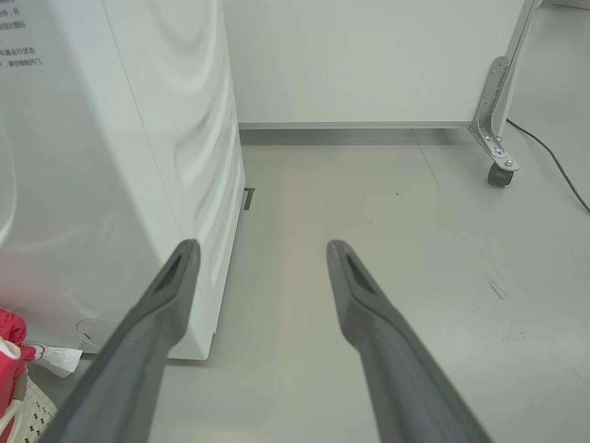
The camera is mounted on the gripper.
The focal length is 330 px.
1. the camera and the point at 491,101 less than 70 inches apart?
Yes
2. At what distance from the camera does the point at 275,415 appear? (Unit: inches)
17.1 inches
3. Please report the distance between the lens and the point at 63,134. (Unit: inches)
8.2 inches
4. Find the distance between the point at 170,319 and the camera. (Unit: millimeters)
77 millimeters
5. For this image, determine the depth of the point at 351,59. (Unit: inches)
32.9 inches
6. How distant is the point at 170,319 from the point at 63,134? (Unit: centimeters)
20.3 centimeters
